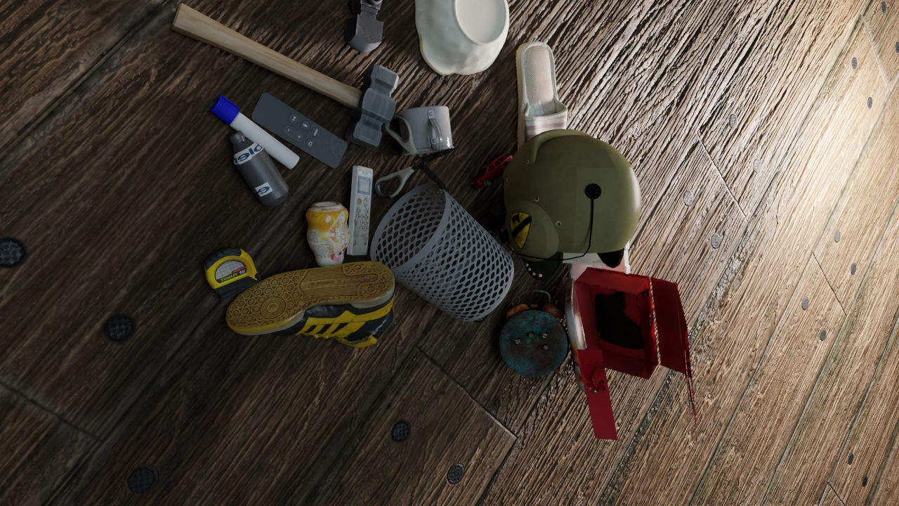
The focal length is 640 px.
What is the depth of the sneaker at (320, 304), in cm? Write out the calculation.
Opposite edges: (227, 308), (393, 308)
Real size across the view ≈ 24.3 cm
Size in pixels = 393 - 227 = 166 px
Distance = focal length × real size / size in pixels = 640 × 24.3 / 166 = 93.7 cm
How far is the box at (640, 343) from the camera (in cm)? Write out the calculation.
Opposite edges: (614, 271), (614, 440)
Real size across the view ≈ 29.8 cm
Size in pixels = 440 - 271 = 169 px
Distance = focal length × real size / size in pixels = 640 × 29.8 / 169 = 112.9 cm
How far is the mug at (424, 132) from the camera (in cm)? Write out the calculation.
Opposite edges: (396, 115), (449, 115)
Real size across the view ≈ 8.3 cm
Size in pixels = 449 - 396 = 53 px
Distance = focal length × real size / size in pixels = 640 × 8.3 / 53 = 100.2 cm
